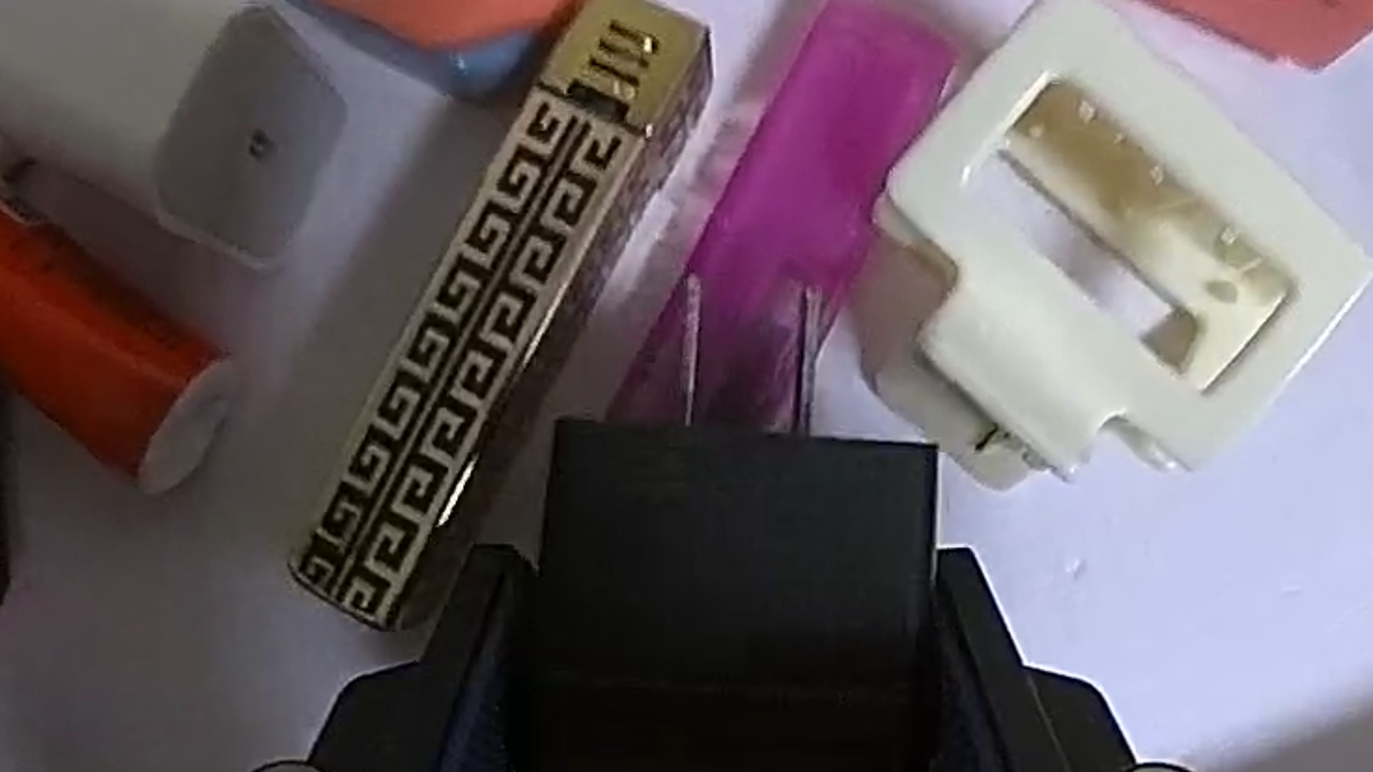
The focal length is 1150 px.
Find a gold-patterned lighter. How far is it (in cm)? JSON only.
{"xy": [501, 305], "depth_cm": 12.9}
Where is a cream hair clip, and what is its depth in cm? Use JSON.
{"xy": [1118, 249], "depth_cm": 14.3}
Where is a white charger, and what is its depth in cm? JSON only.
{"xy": [127, 100], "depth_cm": 11.2}
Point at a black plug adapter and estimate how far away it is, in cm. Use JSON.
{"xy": [725, 679], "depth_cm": 10.5}
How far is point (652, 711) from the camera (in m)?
0.105
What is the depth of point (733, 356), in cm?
13.8
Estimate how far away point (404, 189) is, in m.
0.154
